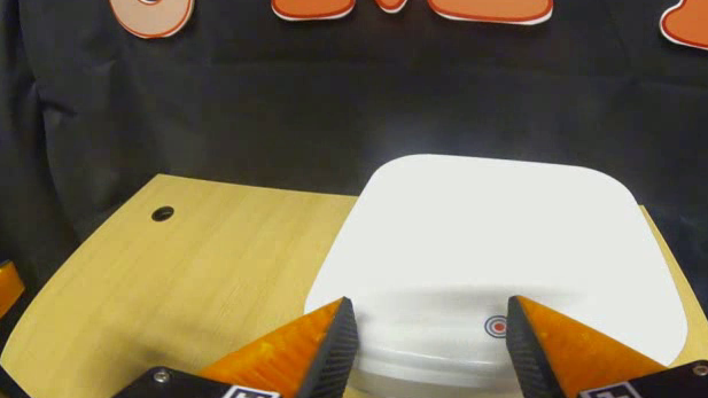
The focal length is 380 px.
**Which is the far one, the surface at (277, 285) or the surface at (450, 79)?**
The surface at (277, 285) is deeper.

**What depth does the camera see the surface at (240, 73) at (metres)? A rough figure will do.**
It's about 0.51 m away.

**dist the surface at (240, 73) to the surface at (216, 317) (metres)? A rough figure will do.**
The distance is about 0.40 m.

**From this vantage point, how far off is the surface at (258, 309) (metres)? A rough figure will do.**
That's 0.47 m.

**Estimate how far the surface at (450, 79) lies from the surface at (258, 309) in the physical scene. Report lengths in metres. A rough figure will do.**
About 0.42 m, straight-line.

